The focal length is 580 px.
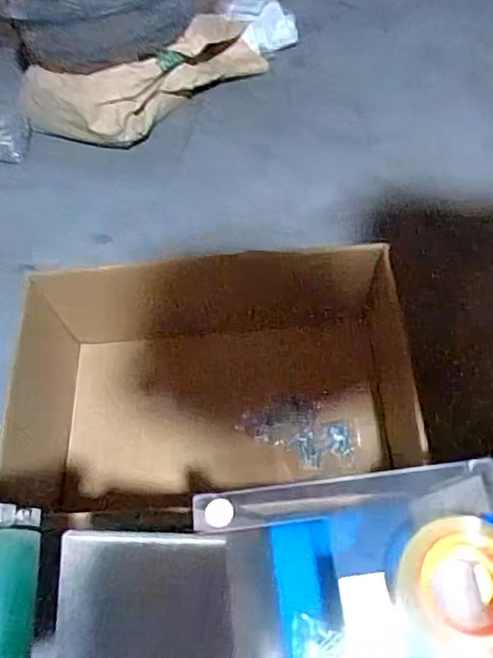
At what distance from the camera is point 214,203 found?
131.8 cm

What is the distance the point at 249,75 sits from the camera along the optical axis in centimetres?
136.0

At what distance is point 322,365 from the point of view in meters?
0.94

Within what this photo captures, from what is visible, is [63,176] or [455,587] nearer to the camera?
[455,587]

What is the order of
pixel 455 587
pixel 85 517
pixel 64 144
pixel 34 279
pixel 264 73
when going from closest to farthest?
1. pixel 455 587
2. pixel 85 517
3. pixel 34 279
4. pixel 64 144
5. pixel 264 73

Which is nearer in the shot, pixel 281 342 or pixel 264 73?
pixel 281 342

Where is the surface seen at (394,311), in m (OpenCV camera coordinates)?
(0.228, -0.025, 0.899)

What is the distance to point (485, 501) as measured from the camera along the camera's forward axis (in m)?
0.54

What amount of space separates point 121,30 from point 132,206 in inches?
15.38

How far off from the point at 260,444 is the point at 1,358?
51.2 cm

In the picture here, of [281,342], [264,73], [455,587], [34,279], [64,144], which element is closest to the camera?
[455,587]

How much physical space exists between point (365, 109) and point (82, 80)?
600 mm

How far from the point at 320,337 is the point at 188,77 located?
0.70 metres

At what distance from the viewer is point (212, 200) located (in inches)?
51.85

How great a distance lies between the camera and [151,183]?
128.3cm

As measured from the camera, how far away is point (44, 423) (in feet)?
2.86

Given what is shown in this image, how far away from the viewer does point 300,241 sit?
124.9 centimetres

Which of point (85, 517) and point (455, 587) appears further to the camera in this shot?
point (85, 517)

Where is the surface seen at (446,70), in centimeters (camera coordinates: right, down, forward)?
(42.8, -55.1, 127.0)

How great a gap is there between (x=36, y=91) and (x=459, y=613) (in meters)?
1.16

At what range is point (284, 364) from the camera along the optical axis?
0.95 meters

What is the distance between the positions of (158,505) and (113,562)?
0.43 metres

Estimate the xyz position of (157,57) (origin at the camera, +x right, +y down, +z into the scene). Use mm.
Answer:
(-180, -545, 1199)
